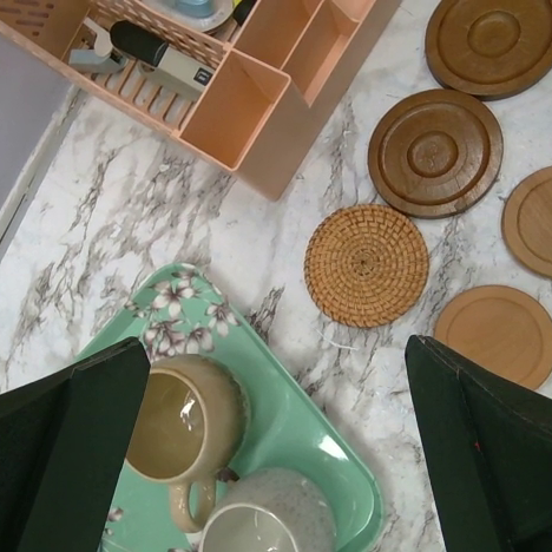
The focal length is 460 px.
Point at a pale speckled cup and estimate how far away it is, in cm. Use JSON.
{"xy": [274, 518], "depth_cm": 31.2}
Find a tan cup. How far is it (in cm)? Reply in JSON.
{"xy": [190, 421], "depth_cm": 42.1}
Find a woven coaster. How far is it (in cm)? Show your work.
Position in the image: (366, 262)
Opposite edges: (304, 266), (428, 266)
Span in pixels = 428 - 304 = 124 px
Physical span: about 10.7 cm
Distance from the camera = focal length * physical span / span in pixels = 460 * 10.7 / 124 = 39.7 cm
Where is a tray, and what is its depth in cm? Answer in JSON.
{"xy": [179, 313], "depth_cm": 45.1}
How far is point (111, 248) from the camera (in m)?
0.491
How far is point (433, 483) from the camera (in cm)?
12.5
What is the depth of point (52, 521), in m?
0.091
